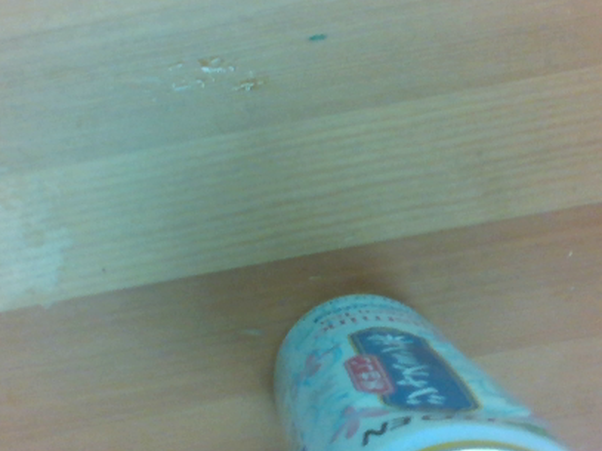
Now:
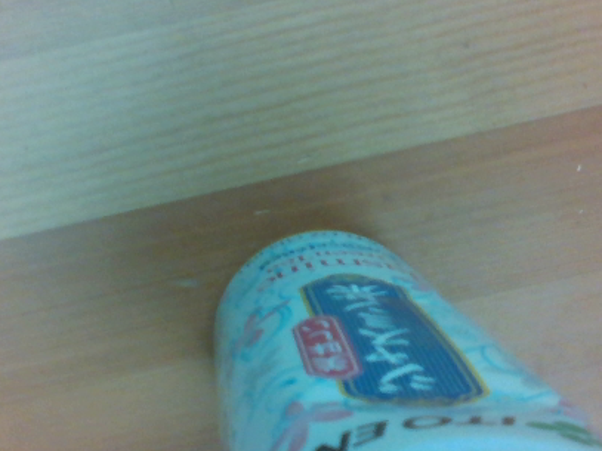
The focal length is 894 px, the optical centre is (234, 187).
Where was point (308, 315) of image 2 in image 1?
[355, 354]
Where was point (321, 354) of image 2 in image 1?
[366, 379]
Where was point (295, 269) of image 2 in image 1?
[342, 322]
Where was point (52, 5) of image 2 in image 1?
[159, 113]
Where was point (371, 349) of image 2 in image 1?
[401, 377]
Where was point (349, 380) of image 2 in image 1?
[386, 395]
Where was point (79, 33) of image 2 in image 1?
[178, 134]
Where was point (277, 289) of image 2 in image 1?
[329, 336]
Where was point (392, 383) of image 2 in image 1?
[416, 399]
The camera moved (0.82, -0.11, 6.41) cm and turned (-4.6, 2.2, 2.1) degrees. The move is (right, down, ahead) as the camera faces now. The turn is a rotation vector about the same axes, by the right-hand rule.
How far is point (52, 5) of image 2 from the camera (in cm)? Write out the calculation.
Same point in image 1: (159, 113)
Lens distortion: small
Corrected for the turn = (159, 113) rotated by (4.6, -2.2, -2.1) degrees = (119, 43)
Parallax in x = 119 − 52 = 67 px
Pixels from centre = 119 − 234 = -115 px
Depth = (focal length × move right − pixels from centre × move ahead) / parallax = (894 × 0.82 − (-115) × 6.41) / 67 = (733.08 − (-737.15)) / 67 = 1470.23 / 67 = 21.9 cm
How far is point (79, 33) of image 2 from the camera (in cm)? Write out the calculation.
Same point in image 1: (178, 134)
Lens distortion: small
Corrected for the turn = (178, 134) rotated by (4.6, -2.2, -2.1) degrees = (140, 64)
Parallax in x = 140 − 79 = 61 px
Pixels from centre = 140 − 234 = -94 px
Depth = (focal length × move right − pixels from centre × move ahead) / parallax = (894 × 0.82 − (-94) × 6.41) / 61 = (733.08 − (-602.54)) / 61 = 1335.62 / 61 = 21.9 cm
